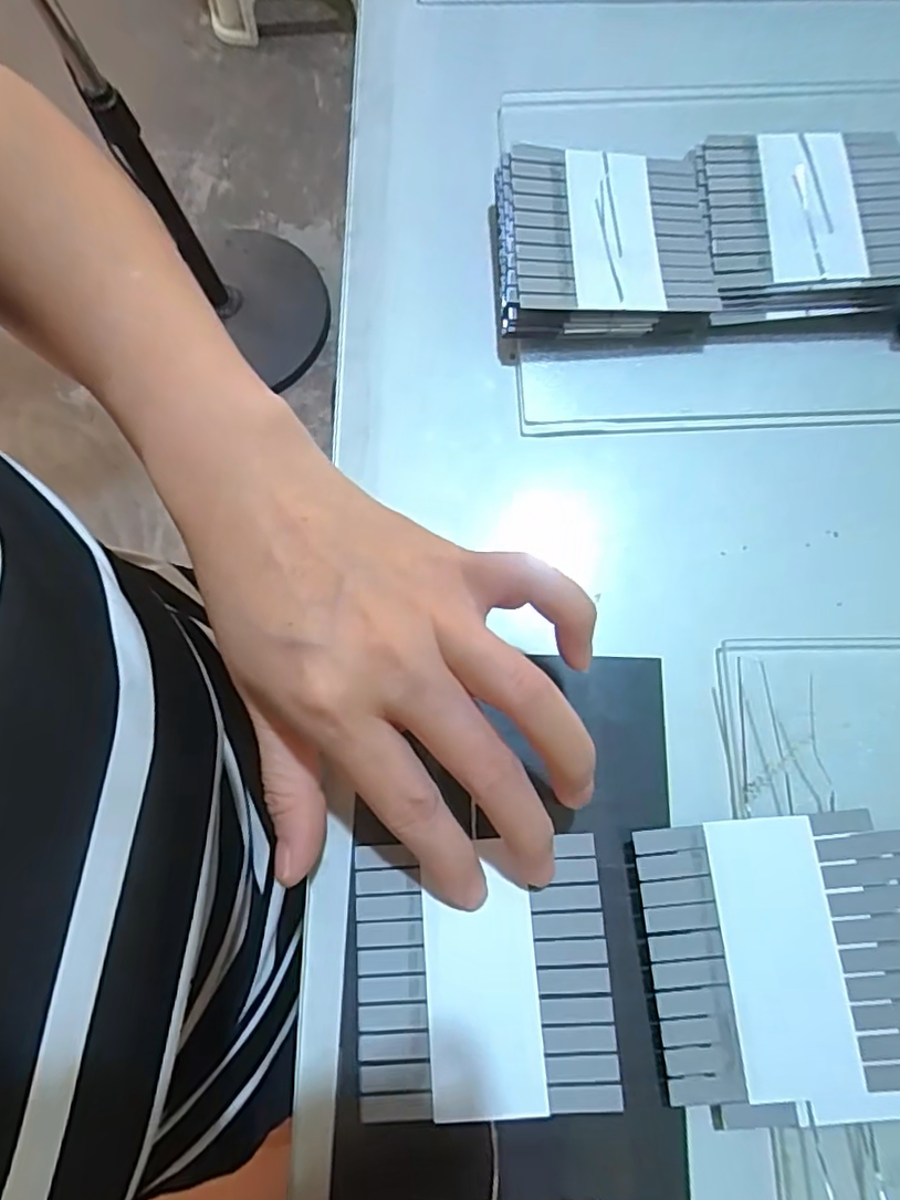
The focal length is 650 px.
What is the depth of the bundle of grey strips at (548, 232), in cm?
26.1
